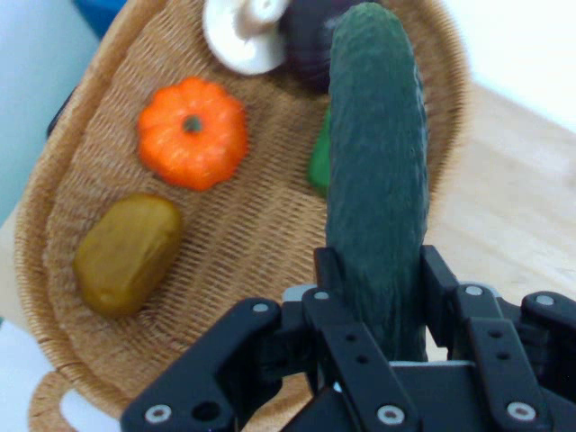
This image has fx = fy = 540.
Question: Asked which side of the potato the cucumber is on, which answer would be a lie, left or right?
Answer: left

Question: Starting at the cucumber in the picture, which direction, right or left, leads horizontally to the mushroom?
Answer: left

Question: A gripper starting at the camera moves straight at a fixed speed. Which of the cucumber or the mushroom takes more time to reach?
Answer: the mushroom

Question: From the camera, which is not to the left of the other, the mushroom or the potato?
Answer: the mushroom

